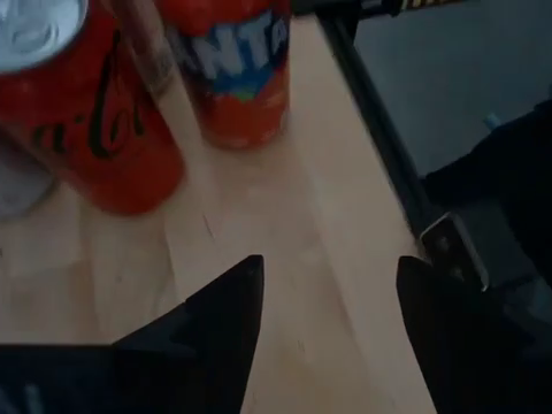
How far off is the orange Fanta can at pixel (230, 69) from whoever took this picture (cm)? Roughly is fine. 19cm
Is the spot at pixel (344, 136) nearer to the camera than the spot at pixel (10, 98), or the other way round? the spot at pixel (10, 98)
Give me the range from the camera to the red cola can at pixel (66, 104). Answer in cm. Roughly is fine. 15cm
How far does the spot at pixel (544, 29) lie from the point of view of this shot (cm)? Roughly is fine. 142cm
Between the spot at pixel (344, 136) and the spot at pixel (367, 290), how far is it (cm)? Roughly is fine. 11cm
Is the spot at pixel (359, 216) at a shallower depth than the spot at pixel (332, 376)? no
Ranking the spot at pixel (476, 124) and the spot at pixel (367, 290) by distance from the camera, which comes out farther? the spot at pixel (476, 124)
